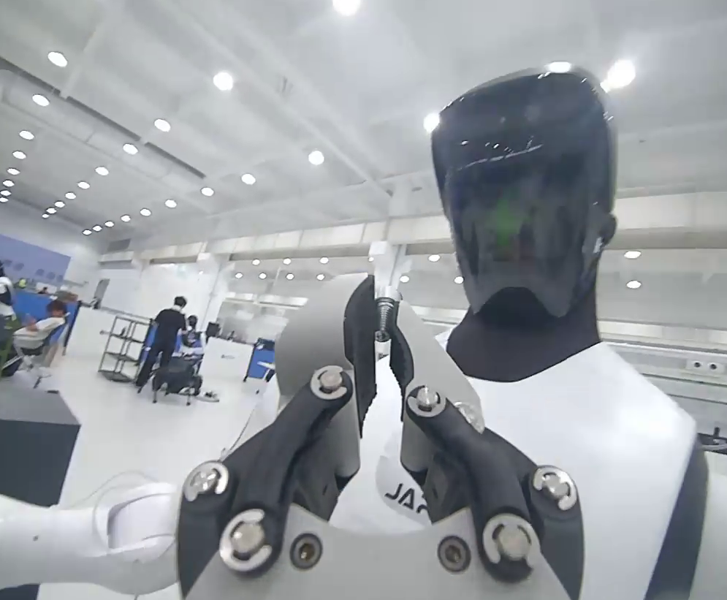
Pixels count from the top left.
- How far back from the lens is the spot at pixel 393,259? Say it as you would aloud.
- twenty-one feet
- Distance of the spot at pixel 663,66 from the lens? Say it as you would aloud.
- nine feet
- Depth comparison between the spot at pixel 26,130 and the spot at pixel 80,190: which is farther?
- the spot at pixel 80,190
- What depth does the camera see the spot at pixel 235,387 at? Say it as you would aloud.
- twenty-one feet
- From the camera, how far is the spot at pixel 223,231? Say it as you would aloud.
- twenty-four feet
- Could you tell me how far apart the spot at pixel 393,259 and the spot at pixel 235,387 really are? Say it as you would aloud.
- twelve feet
